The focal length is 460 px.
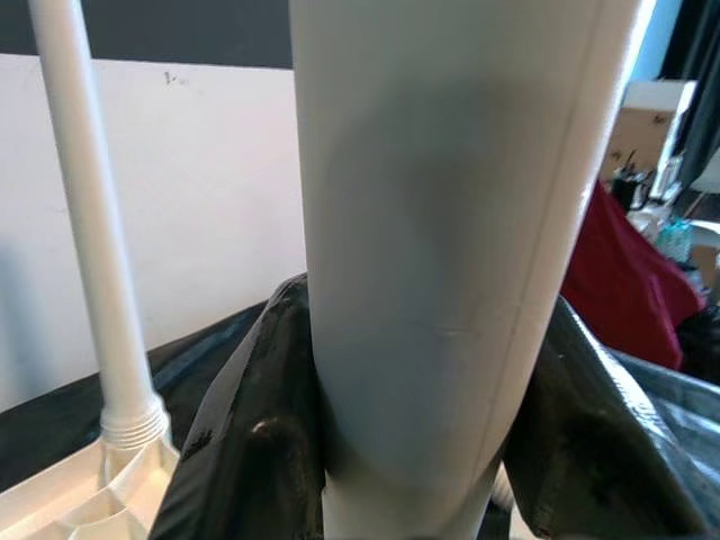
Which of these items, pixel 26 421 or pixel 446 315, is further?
pixel 26 421

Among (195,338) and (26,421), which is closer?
(26,421)

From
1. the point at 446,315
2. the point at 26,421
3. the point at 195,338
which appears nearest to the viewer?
the point at 446,315

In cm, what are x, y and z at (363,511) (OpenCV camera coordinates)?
(0.0, 3.8, 7.2)

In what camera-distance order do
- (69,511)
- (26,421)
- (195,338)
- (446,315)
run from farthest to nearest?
(195,338) > (26,421) > (69,511) > (446,315)

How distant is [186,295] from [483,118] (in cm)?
61.1

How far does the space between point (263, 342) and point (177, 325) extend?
0.593m

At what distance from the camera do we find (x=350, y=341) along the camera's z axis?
0.059 metres

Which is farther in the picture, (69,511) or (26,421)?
(26,421)

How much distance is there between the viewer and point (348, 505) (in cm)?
7.3

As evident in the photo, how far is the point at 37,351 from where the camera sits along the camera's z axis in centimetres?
46.9

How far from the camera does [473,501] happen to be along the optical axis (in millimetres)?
70

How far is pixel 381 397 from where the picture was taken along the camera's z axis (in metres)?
0.060

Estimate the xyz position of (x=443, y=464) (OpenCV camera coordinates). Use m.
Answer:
(0.011, 0.027, 0.064)

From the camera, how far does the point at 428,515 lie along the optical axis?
7.0cm

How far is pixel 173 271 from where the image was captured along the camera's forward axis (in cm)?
58.4

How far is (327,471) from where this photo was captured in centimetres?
7.2

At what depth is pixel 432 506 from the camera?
68 millimetres

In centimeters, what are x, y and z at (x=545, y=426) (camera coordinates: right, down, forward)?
(2.3, 2.0, 5.8)

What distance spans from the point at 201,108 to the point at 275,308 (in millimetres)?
564

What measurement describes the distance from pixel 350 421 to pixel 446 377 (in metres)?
0.016
